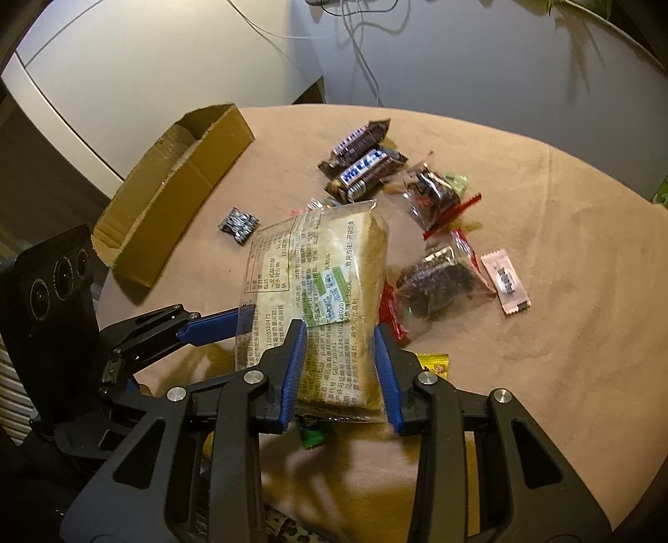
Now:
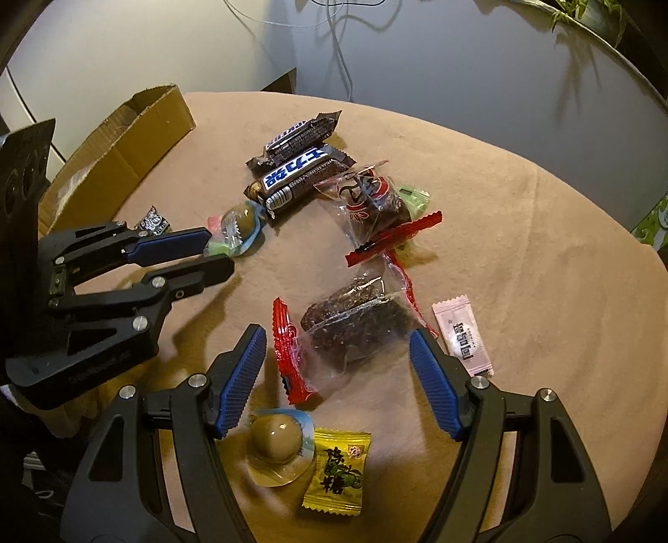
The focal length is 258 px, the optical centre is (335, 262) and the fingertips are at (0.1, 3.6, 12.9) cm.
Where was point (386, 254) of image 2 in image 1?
[454, 232]
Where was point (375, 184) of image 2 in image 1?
[433, 179]
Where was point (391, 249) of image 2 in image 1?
[456, 228]
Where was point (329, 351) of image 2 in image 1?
[417, 301]
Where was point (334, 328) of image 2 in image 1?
[420, 283]
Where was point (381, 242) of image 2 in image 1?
[443, 220]
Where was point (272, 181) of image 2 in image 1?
[348, 178]
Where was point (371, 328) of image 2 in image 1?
[446, 283]
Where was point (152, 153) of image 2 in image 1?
[221, 163]
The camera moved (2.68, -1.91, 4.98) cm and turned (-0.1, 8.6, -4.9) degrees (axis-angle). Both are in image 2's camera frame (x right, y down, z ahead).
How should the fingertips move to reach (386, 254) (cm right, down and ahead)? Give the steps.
Match in image 1: (454, 232)
Lens distortion: too large to triangulate
Depth ≈ 14.0 cm
Right of the camera = (x - centre x) · depth / focal length = (386 - 335) · 14.0 / 258 = 2.8 cm
Down from the camera = (y - centre y) · depth / focal length = (254 - 262) · 14.0 / 258 = -0.4 cm
From the fingertips = (right, down, depth) - fingertips = (2.8, -0.4, 14.0) - (0.1, 3.6, 12.9) = (2.7, -4.0, 1.1) cm
Is that point where the fingertips would close? no
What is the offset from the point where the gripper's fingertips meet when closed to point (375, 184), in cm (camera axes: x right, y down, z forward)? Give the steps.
Match in image 1: (433, 179)
Lens distortion: too large to triangulate
Depth ≈ 12.8 cm
Right of the camera ≈ 2.1 cm
Down from the camera ≈ -4.0 cm
From the fingertips = (right, down, depth) - fingertips = (2.1, -4.0, 12.8) - (0.1, 3.6, 12.9) = (2.0, -7.6, -0.1) cm
Is that point where the fingertips would close? no
